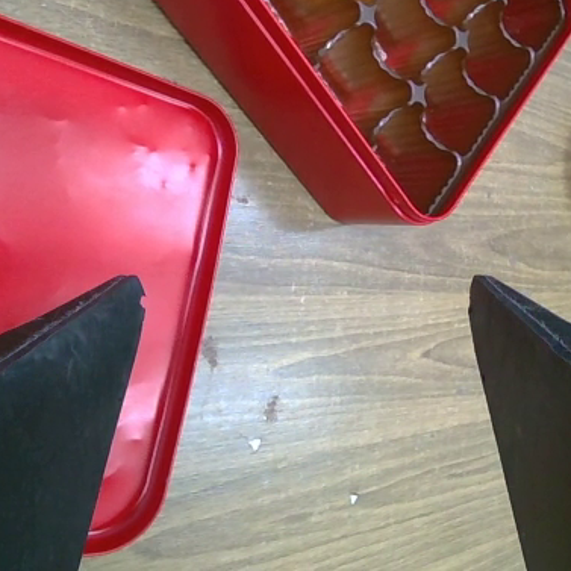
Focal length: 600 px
In Hebrew reading order, which of the gridded insert seen at 424,55 or the red lid seen at 17,168 would be read last?
[a] the gridded insert
[b] the red lid
[b] the red lid
Someone meant to say 'the left one' of the red lid seen at 17,168 and the gridded insert seen at 424,55, as the camera sees them, but said 'the right one' by mistake. Which did they intend, the gridded insert seen at 424,55 or the red lid seen at 17,168?
[a] the red lid
[b] the gridded insert
[a] the red lid
